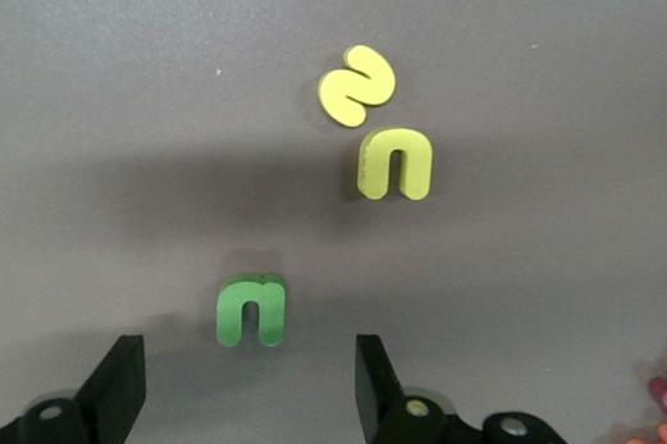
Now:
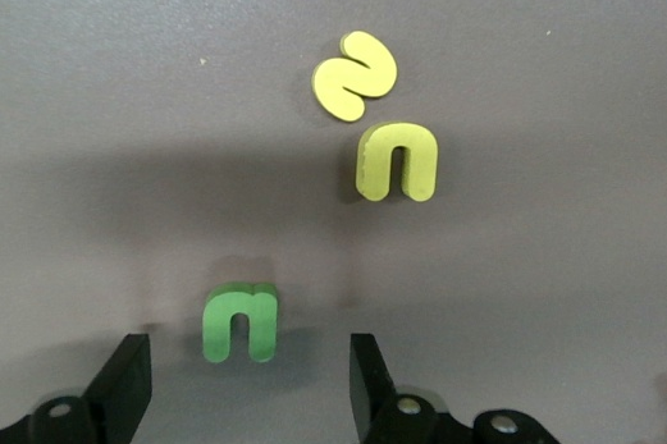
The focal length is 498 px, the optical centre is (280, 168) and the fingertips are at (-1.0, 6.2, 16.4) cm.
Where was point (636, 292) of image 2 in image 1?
[617, 284]
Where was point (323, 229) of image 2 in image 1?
[327, 225]
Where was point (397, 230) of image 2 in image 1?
[395, 226]
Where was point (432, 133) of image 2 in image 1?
[427, 138]
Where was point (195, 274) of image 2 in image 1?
[209, 266]
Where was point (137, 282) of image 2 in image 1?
[155, 273]
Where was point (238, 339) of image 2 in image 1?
[249, 325]
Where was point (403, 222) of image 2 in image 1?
[401, 218]
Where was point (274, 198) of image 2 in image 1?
[283, 197]
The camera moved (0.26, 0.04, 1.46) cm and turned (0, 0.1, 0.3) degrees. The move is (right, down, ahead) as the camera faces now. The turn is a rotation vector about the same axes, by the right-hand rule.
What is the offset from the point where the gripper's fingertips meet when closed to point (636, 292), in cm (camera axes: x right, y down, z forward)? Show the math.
Same point in image 1: (617, 284)
Lens distortion: small
With the camera's turn undone = (617, 284) rotated by (0, -0.1, -0.3) degrees = (616, 282)
Parallax in x = 616 − 636 = -20 px
Pixels from centre = 616 − 280 = 336 px
Depth = (focal length × move right − pixels from centre × move ahead) / parallax = (498 × 0.26 − 336 × 1.46) / (-20) = (129.48 − 490.56) / (-20) = -361.08 / (-20) = 18.1 cm
Right of the camera ≈ 13.1 cm
Down from the camera ≈ 4.6 cm
Offset = (right, down, depth) − fingertips = (13.1, 4.6, 18.1) − (-1.0, 6.2, 16.4) = (14.1, -1.6, 1.7) cm
Between the fingers? no
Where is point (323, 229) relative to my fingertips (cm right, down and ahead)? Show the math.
Same point in image 1: (327, 225)
Lens distortion: small
With the camera's turn undone = (327, 225) rotated by (0, -0.1, -0.3) degrees = (326, 225)
Parallax in y = 225 − 229 = -4 px, too small to triangulate
Estimated depth ≈ 15.9 cm
Right of the camera = (x − centre x) × depth / focal length = (323 − 280) × 15.9 / 498 = 1.4 cm
Down from the camera = (y − centre y) × depth / focal length = (229 − 168) × 15.9 / 498 = 1.9 cm
Offset = (right, down, depth) − fingertips = (1.4, 1.9, 15.9) − (-1.0, 6.2, 16.4) = (2.4, -4.3, -0.5) cm
Between the fingers? no
